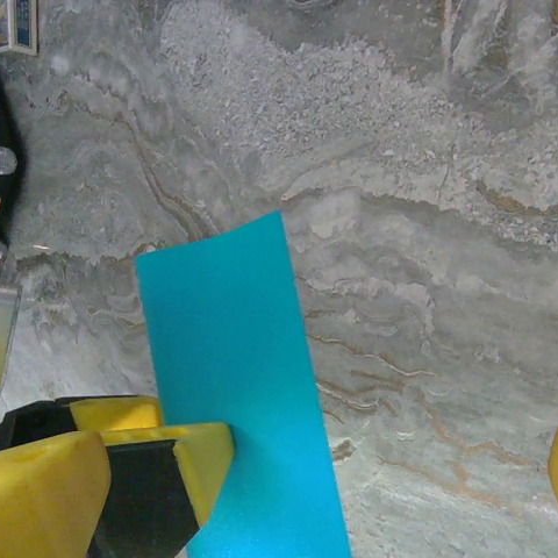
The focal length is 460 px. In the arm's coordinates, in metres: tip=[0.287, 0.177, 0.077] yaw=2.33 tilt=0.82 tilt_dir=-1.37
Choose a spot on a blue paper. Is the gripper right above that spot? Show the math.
Blue paper: at (226, 326)
Going straight down, the gripper lands at: (464, 386)
Offset right in the picture ~ -0.118 m
Offset up in the picture ~ 0.010 m
Picture right, in the arm's axes = (cos(yaw), sin(yaw)) = (cos(2.33), sin(2.33)) = (-0.688, 0.725)
Picture up, in the arm's axes = (-sin(yaw), cos(yaw)) = (-0.725, -0.688)
Move = offset right * picture right + offset up * picture up = -0.118 * (-0.688, 0.725) + 0.010 * (-0.725, -0.688) = (0.074, -0.092) m
Goal = tip + move = (0.287, 0.177) + (0.074, -0.092) = (0.361, 0.085) m
Distance to move = sqrt(0.074**2 + (-0.092)**2) = 0.118 m
Lined up (within 0.02 m)? 0.118 >= 0.02, so no
